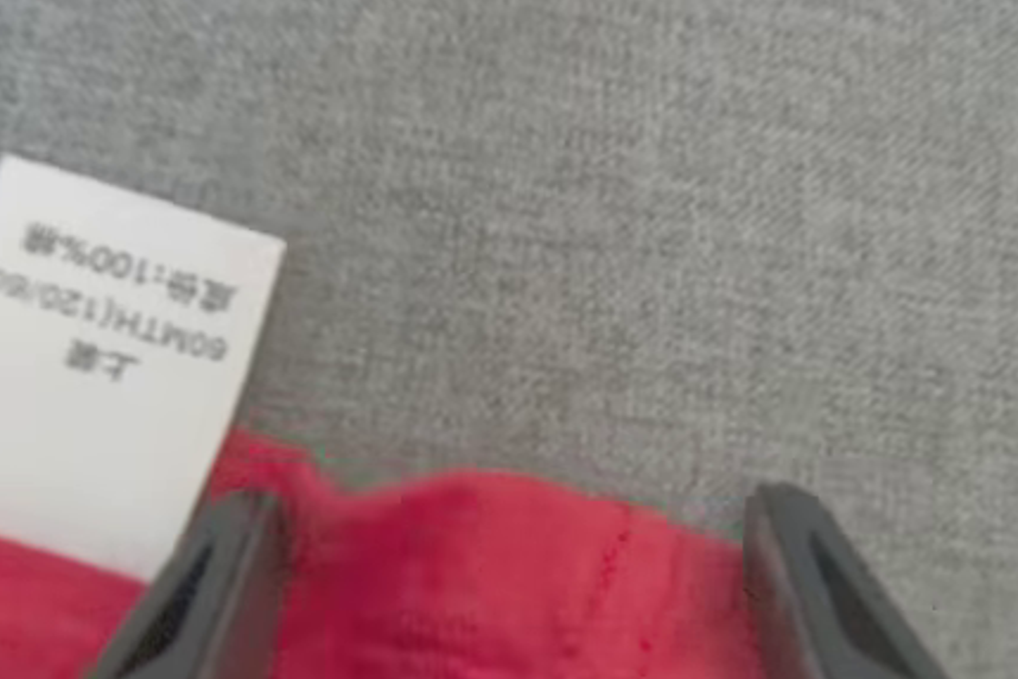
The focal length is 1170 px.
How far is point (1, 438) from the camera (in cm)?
9.6
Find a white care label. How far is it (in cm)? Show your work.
Pixel: (72, 364)
Edge pixels: (14, 541), (128, 191)
Size in the image = √((128 - 14)² + (541 - 191)²) = 368 px
Real size ≈ 3.2 cm
Distance = focal length · real size / size in the image = 1170 · 3.2 / 368 = 10.2 cm
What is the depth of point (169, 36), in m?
0.11
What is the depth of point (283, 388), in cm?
10.2
